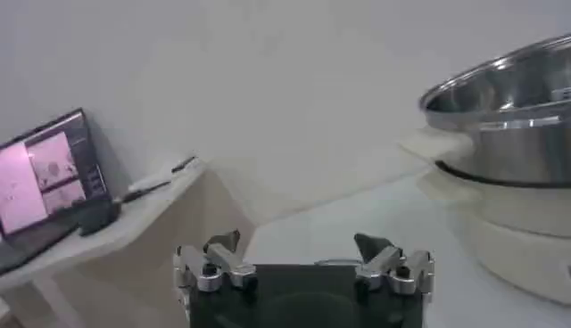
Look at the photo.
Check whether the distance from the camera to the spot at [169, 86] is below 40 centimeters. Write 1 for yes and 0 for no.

0

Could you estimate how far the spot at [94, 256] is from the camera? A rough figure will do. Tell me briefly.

I'd say 43 centimeters.

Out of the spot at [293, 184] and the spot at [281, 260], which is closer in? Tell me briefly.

It's the spot at [281, 260].

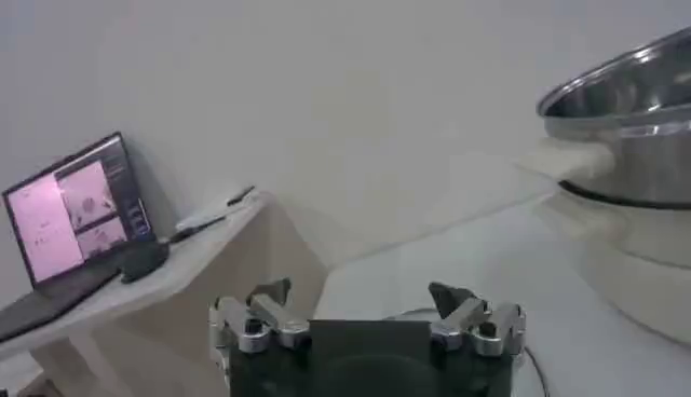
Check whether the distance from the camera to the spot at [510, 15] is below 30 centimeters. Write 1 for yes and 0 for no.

0

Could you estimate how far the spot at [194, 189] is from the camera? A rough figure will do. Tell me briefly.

I'd say 78 centimeters.

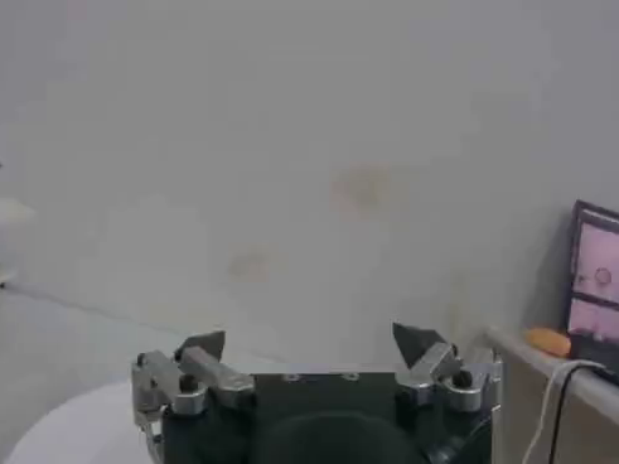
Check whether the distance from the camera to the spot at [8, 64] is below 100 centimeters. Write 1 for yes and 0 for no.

1

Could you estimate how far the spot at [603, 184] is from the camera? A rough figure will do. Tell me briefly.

I'd say 71 centimeters.

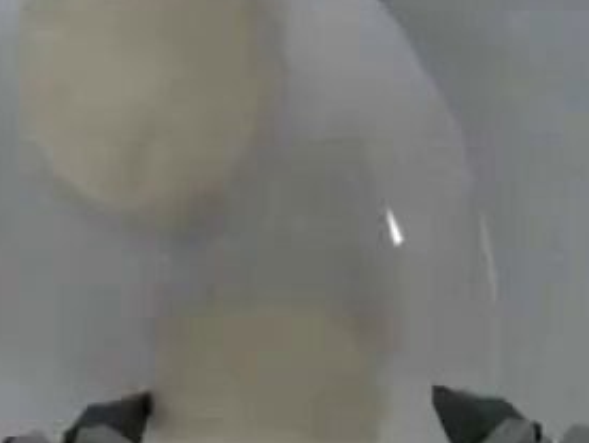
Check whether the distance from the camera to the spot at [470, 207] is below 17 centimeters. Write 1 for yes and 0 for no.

0

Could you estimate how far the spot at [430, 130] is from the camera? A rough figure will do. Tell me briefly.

I'd say 24 centimeters.

